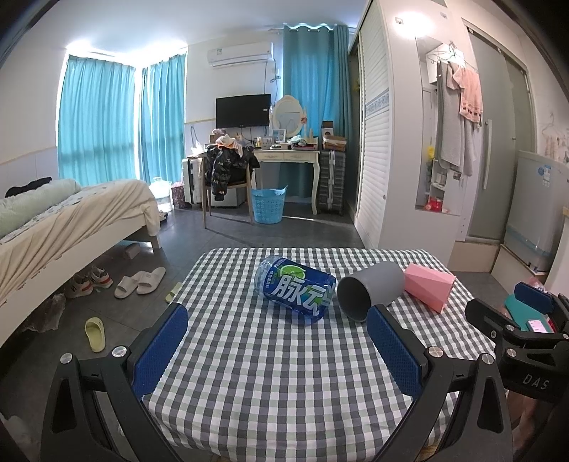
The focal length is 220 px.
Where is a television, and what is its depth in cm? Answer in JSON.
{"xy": [248, 109], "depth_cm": 240.2}
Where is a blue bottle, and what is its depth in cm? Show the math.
Pixel: (305, 289)
Opposite edges: (286, 306), (301, 265)
Apparent size = sqrt((301 - 286)^2 + (306 - 265)^2) = 44 px
Real size ≈ 6.3 cm
Distance from the camera = focal length * real size / apparent size = 220 * 6.3 / 44 = 31.5 cm
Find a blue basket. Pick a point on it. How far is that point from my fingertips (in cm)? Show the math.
Where the fingertips would meet: at (275, 300), depth ≈ 13.1 cm
Blue basket: at (267, 201), depth ≈ 207.0 cm
Ahead = object depth - fingertip depth = 207.0 - 13.1 = 193.9 cm
Right of the fingertips ≈ -8.1 cm
Down from the fingertips ≈ -43.7 cm
Distance = sqrt(ahead^2 + right^2 + down^2) = sqrt(193.9^2 + (-8.1)^2 + (-43.7)^2) = 198.9 cm
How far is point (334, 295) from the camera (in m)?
0.361
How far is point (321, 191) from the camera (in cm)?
235.4
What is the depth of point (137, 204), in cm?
132.7
